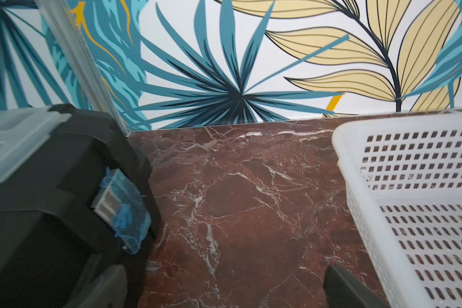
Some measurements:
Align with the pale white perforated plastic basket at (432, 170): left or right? Right, judging by the image.
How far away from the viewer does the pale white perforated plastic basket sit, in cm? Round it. Somewhere near 27 centimetres.
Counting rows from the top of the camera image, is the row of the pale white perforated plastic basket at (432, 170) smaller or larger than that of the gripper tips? The row number is smaller for the pale white perforated plastic basket at (432, 170).
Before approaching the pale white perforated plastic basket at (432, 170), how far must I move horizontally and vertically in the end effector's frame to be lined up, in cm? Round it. Move 27 centimetres right and 5 centimetres down.
